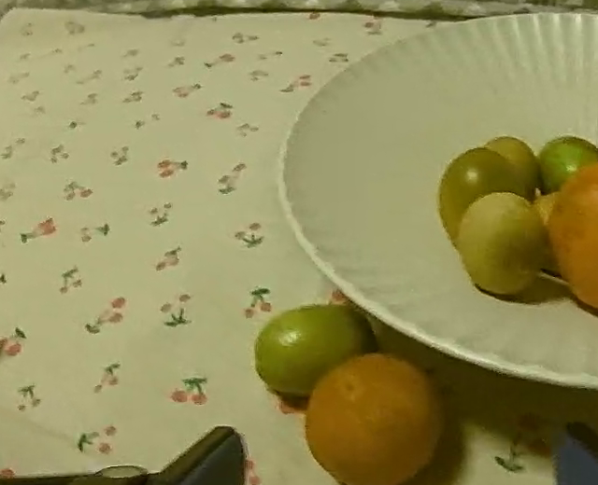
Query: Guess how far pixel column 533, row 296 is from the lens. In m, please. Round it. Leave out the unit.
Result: 0.19
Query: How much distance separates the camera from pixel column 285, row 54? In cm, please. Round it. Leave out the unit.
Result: 38
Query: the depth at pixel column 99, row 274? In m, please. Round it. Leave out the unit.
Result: 0.27
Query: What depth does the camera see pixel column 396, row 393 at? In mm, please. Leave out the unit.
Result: 165
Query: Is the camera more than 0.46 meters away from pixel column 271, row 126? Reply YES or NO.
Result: NO.
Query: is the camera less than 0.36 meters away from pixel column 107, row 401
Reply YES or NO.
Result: YES.
